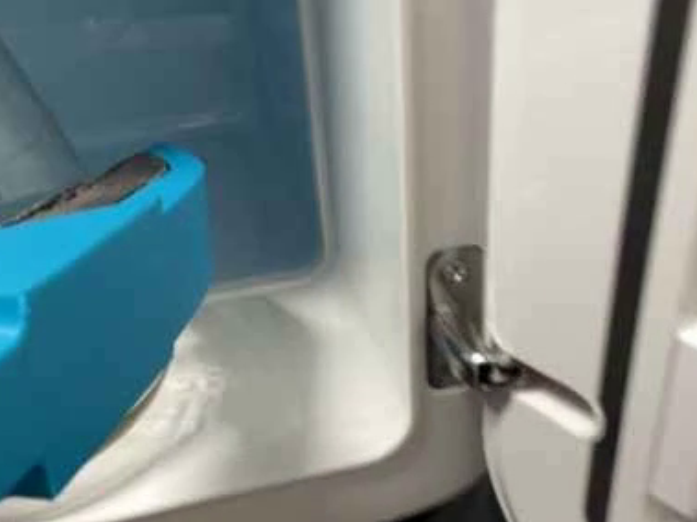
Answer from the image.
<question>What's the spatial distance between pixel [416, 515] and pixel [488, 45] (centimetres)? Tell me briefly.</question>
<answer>Taking depth into account, pixel [416, 515] and pixel [488, 45] are 11.1 cm apart.</answer>
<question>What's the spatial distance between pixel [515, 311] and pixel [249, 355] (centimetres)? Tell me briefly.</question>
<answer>Taking depth into account, pixel [515, 311] and pixel [249, 355] are 8.2 cm apart.</answer>
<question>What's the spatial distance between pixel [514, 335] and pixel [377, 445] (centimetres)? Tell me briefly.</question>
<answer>Taking depth into account, pixel [514, 335] and pixel [377, 445] are 4.6 cm apart.</answer>
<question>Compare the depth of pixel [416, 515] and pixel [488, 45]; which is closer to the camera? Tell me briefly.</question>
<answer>Of pixel [416, 515] and pixel [488, 45], the camera is closer to pixel [488, 45].</answer>
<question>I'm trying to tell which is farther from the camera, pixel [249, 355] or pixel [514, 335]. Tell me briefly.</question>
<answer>Of the two, pixel [249, 355] and pixel [514, 335], the farther is pixel [249, 355].</answer>
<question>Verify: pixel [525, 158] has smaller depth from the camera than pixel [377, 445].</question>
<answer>Yes</answer>
